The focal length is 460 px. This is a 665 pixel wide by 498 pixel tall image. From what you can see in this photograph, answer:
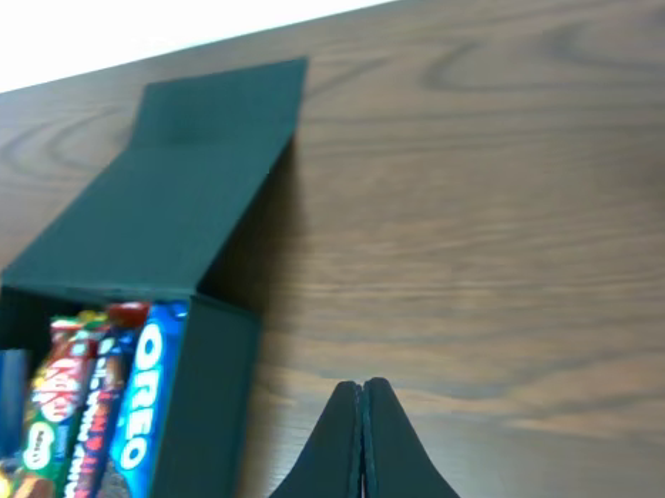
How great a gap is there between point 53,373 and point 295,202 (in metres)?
0.213

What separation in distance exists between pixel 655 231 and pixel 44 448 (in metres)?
0.412

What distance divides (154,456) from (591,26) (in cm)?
41.4

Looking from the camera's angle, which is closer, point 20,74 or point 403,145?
point 403,145

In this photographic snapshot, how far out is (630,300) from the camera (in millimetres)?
264

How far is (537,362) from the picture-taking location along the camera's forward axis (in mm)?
275

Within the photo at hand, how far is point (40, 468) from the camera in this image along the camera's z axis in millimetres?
308

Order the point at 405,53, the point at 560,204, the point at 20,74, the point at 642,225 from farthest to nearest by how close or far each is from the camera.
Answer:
the point at 20,74 > the point at 405,53 > the point at 560,204 > the point at 642,225

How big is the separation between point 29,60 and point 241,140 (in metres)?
0.365

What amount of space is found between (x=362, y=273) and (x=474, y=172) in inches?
4.31

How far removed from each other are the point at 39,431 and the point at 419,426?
250mm

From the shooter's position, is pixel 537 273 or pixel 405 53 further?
pixel 405 53

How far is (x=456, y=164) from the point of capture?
33.7cm

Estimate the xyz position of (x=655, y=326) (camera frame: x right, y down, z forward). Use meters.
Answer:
(0.186, 0.045, 0.255)

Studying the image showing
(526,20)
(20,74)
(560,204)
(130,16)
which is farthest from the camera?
(20,74)

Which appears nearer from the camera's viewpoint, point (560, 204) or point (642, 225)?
point (642, 225)

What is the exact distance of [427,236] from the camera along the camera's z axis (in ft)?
1.078

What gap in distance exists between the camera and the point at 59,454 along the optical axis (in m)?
0.311

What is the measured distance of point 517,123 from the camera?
327 millimetres

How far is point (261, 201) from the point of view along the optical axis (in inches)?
15.73

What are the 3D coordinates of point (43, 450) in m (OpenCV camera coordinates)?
(-0.189, 0.132, 0.311)

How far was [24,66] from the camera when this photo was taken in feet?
1.964

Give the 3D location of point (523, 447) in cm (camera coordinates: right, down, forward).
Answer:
(11.2, 11.6, 26.4)
